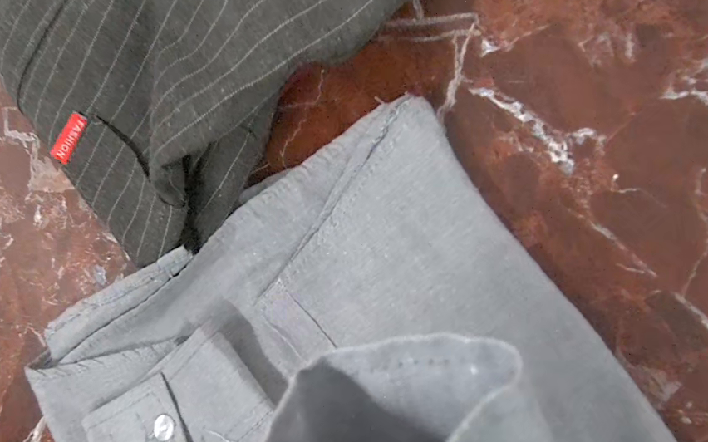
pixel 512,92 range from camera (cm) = 28.7
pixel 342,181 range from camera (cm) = 27.3
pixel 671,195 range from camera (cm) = 26.7
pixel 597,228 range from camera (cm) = 26.7
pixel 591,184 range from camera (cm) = 27.2
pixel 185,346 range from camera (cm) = 25.3
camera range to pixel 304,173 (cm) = 27.7
